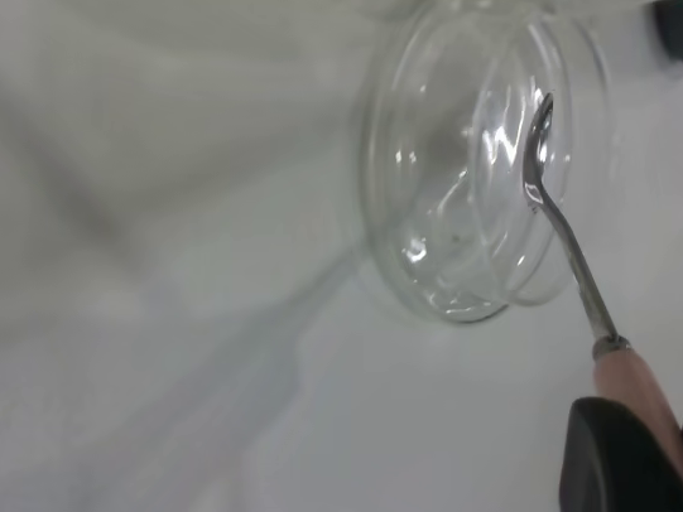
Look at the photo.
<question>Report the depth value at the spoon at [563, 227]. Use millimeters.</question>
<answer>Depth: 262 mm.</answer>
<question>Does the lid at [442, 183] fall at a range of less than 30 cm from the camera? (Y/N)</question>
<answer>Y</answer>
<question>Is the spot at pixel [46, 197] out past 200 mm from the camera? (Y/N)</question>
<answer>N</answer>
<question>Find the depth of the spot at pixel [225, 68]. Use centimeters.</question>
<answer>It's 15.0 cm away.</answer>
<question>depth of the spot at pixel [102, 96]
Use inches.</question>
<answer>Its depth is about 5.2 in.</answer>
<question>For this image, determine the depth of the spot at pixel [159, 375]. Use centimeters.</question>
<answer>Close to 14.7 cm.</answer>
